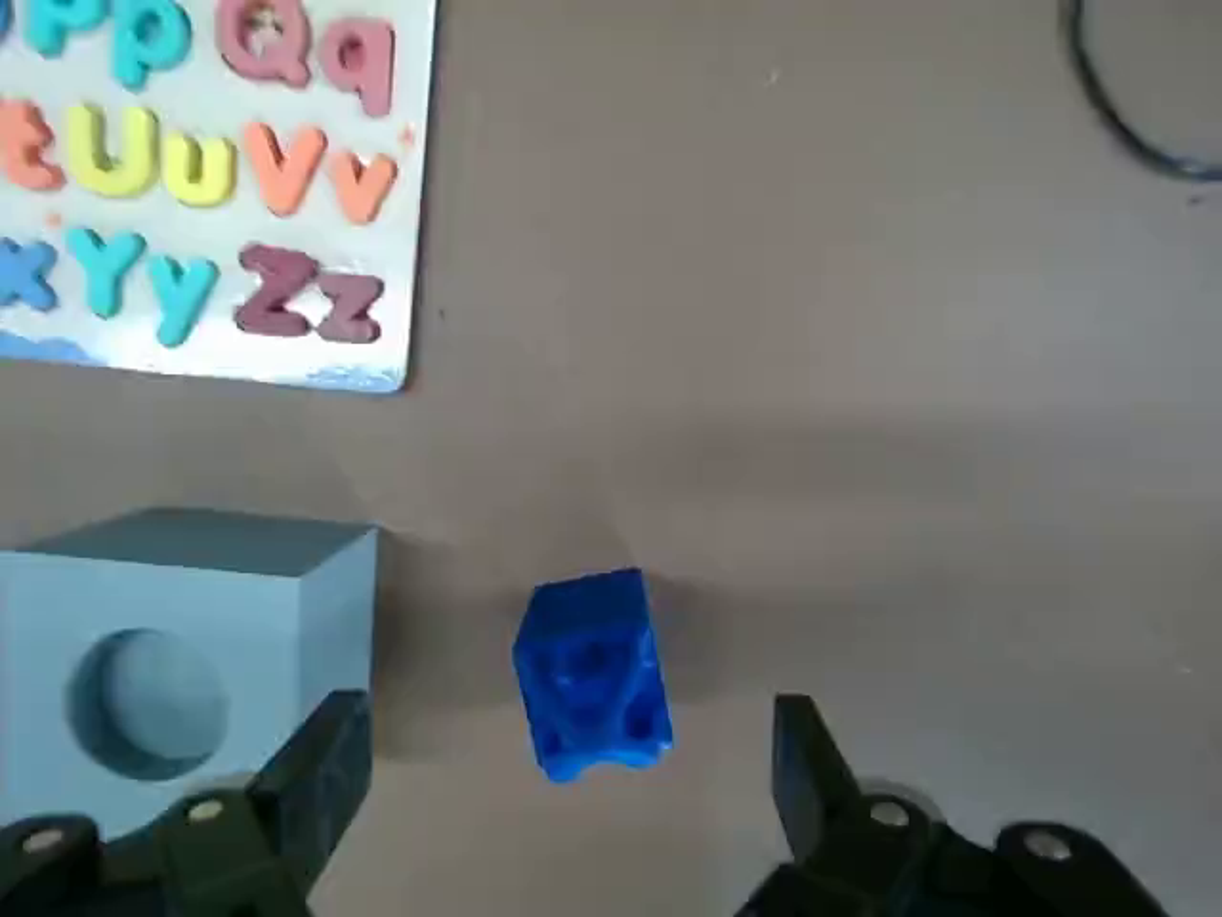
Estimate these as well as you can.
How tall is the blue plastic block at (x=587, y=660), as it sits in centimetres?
8.9
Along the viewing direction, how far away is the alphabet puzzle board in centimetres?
27.7
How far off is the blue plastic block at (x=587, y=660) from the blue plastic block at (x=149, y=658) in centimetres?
14.0
